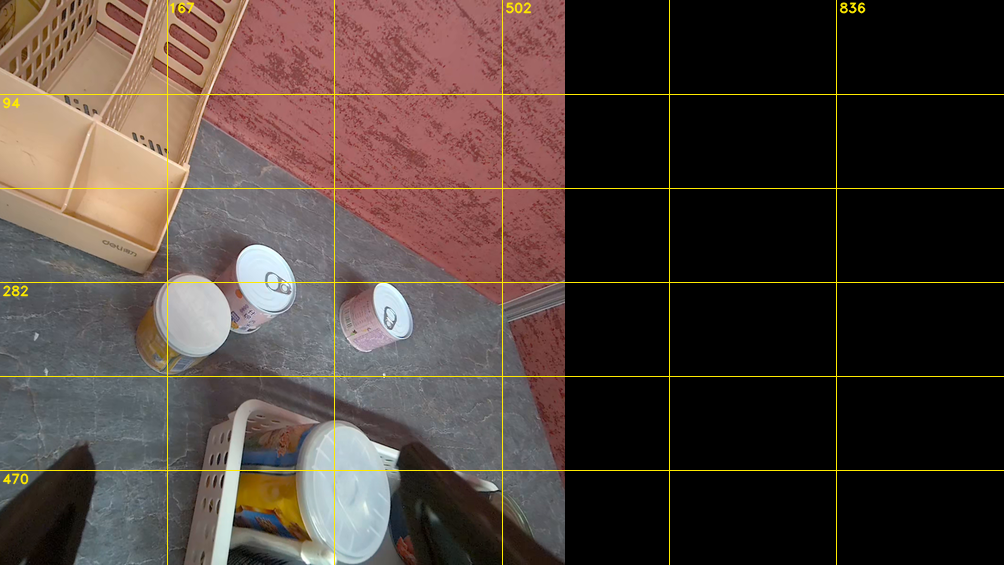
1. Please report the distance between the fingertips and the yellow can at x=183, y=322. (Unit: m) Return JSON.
{"answer_m": 0.164}
